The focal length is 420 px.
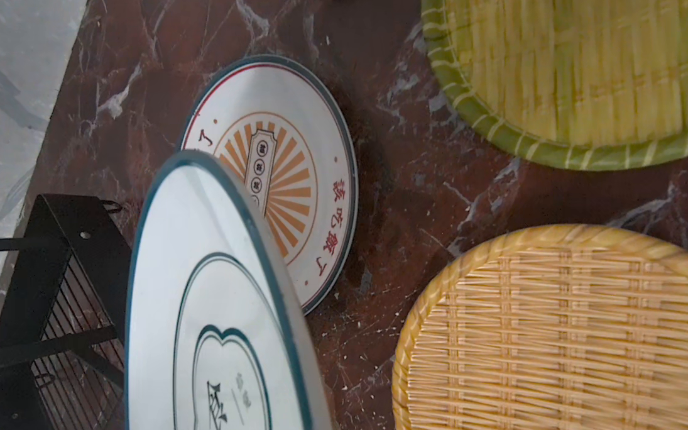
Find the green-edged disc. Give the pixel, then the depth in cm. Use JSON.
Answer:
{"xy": [660, 27], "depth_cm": 19.7}

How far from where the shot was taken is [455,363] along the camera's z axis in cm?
23.6

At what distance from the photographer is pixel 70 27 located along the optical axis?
1.629ft

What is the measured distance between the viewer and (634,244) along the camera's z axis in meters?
0.18

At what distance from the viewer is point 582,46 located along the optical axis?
0.21 meters

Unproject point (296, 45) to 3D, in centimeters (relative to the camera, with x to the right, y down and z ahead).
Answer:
(-3.4, -10.9, 31.7)

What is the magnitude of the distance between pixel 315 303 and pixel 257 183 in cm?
10.2

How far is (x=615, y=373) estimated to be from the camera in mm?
198

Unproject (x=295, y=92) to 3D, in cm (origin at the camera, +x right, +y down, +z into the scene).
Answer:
(-3.3, -7.5, 30.0)

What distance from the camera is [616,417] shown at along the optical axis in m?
0.20

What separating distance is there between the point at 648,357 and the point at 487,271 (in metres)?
0.08

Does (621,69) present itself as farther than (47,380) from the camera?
No

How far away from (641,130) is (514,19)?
0.261 ft

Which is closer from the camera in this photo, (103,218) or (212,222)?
(212,222)

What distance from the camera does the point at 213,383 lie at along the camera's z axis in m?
0.15

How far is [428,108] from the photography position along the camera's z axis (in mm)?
263

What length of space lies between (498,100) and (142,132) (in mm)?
332

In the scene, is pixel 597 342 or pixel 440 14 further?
pixel 440 14
